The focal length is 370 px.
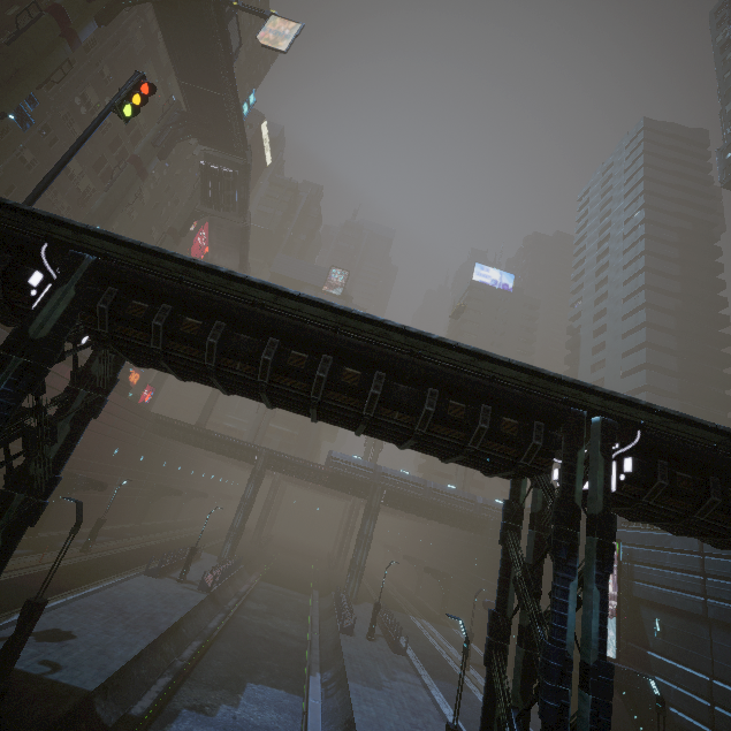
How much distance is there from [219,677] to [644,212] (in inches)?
2823

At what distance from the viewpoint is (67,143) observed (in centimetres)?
3294

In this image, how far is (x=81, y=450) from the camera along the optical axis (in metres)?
31.1

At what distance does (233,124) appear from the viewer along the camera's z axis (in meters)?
35.5

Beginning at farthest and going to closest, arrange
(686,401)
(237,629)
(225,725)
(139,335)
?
(686,401) > (237,629) > (225,725) > (139,335)

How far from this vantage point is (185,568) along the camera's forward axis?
27.9m

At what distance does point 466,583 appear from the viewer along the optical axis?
42.2m

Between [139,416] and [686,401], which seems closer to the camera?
[139,416]

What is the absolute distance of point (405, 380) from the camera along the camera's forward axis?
9143 mm

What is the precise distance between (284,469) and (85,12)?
40.4m

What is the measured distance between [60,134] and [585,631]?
1882 inches

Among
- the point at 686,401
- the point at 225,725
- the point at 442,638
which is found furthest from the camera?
the point at 686,401

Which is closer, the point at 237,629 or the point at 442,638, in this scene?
the point at 237,629

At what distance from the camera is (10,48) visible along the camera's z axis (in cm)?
2115

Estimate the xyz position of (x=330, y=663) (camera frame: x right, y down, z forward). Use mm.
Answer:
(-2218, 19024, 23522)

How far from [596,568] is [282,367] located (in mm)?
8554

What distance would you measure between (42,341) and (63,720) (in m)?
12.2

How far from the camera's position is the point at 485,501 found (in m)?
42.3

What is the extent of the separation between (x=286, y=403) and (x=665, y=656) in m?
24.2

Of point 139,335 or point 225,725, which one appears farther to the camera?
point 225,725

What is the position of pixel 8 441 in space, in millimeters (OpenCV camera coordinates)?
(-8868, 1888, 9132)

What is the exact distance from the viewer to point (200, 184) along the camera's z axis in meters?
40.0

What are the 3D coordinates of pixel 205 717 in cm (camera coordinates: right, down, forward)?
(-662, 1456, 1523)
